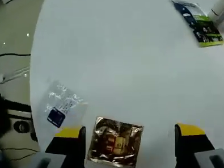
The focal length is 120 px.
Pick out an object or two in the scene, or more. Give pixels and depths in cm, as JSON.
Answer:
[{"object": "white table", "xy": [123, 42], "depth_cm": 18.9}, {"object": "blue label", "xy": [56, 117], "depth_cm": 15.4}, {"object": "shiny gold sachet", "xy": [115, 142], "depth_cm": 14.7}]

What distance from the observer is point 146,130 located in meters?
0.152

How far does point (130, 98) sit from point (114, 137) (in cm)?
5.8

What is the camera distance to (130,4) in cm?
21.8

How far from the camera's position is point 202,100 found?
0.535 ft

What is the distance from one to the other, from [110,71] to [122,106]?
5.4 cm

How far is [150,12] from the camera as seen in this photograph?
21.3 cm

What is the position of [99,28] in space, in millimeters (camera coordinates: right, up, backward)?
(-25, 98, -196)

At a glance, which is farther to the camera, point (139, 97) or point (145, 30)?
point (145, 30)

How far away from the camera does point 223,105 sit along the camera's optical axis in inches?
6.27

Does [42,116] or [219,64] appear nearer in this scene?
[42,116]

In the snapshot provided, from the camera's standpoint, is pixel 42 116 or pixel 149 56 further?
pixel 149 56

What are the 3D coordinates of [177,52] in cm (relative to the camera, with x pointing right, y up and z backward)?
(11.7, 5.5, -18.7)

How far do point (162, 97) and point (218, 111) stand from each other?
13.1 centimetres

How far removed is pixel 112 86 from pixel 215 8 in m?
0.327

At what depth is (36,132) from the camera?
146mm

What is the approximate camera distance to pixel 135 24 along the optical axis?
0.201 meters

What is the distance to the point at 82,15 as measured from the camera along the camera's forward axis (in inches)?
8.09
